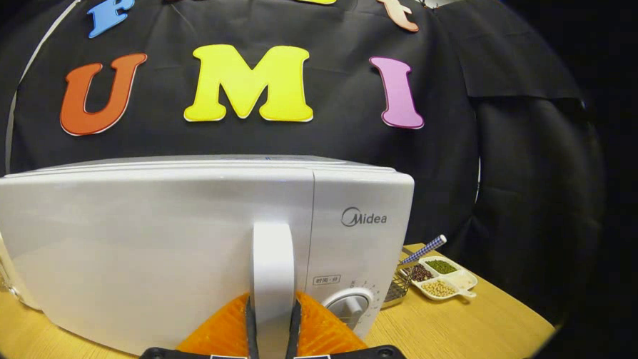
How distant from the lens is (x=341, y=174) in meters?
0.121

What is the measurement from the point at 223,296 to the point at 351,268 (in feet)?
0.262

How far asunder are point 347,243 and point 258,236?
51 mm

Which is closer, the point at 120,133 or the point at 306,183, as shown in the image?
the point at 306,183

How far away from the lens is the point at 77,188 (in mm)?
76

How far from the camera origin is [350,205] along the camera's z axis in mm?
121

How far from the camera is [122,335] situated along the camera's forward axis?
8.8cm

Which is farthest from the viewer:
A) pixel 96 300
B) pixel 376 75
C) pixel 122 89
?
pixel 376 75

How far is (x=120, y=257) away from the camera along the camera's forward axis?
87 millimetres

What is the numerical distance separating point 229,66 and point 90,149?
0.450 m

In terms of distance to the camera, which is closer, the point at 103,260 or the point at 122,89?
the point at 103,260

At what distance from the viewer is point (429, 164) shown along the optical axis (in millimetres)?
668

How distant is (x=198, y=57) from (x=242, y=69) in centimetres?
13.4

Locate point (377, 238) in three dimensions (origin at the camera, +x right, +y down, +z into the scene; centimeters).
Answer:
(3.6, 3.9, 12.9)

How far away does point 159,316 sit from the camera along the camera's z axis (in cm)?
9.7

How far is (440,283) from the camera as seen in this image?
13.52 inches

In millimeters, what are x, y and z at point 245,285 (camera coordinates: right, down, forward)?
(-40, 69, 112)
